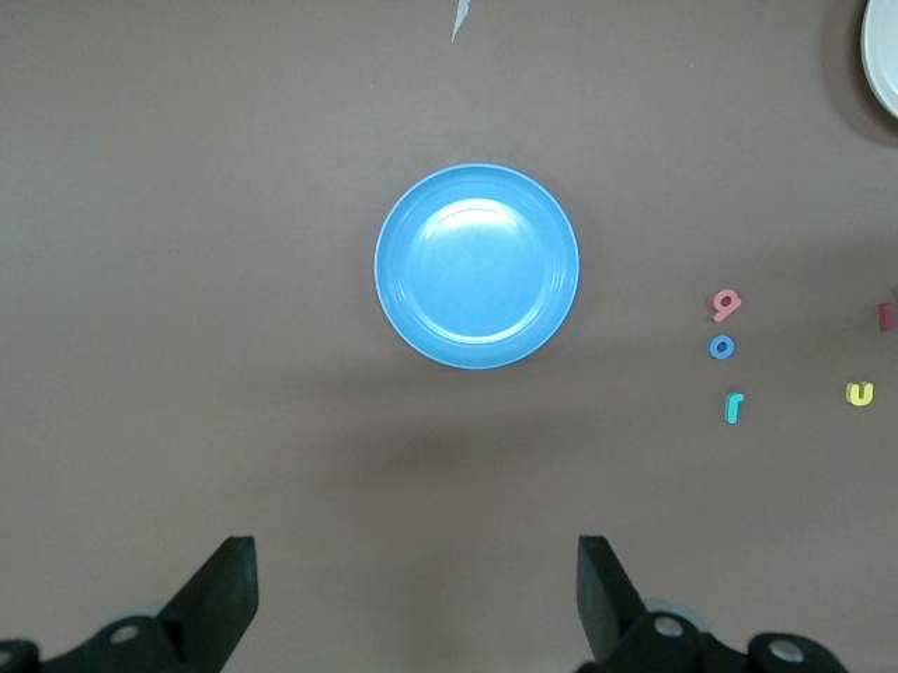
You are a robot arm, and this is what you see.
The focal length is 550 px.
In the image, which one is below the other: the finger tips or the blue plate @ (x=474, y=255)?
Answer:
the finger tips
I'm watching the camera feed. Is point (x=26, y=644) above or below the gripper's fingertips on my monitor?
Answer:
below
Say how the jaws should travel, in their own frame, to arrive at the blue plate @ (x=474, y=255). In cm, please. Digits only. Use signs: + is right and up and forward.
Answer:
[3.1, 11.5, 39.0]
